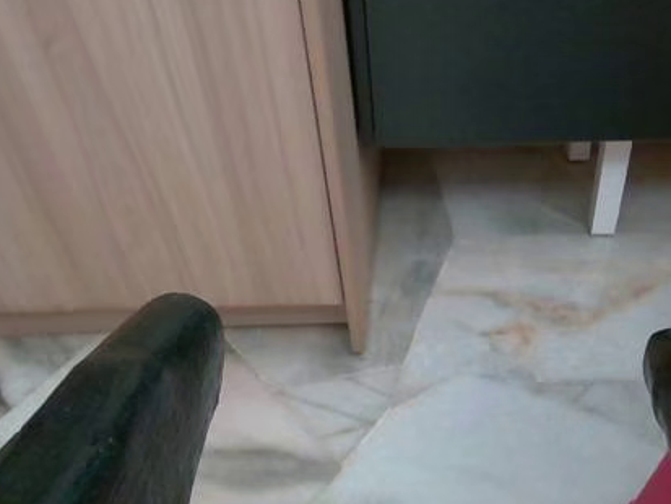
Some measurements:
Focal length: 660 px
* **estimated depth of the marble floor near (481, 449):** 73.1 centimetres
* **point (478, 503) z-depth:** 67.6 centimetres
* **point (99, 447) depth (from camera):** 6.5 centimetres
* **point (262, 98) distance to camera:** 66.4 centimetres
* **point (653, 371) camera distance:** 9.7 centimetres
* **point (605, 402) distance from viewpoint:** 76.1 centimetres
* **sensor-to-point (111, 56) distance:** 65.4 centimetres
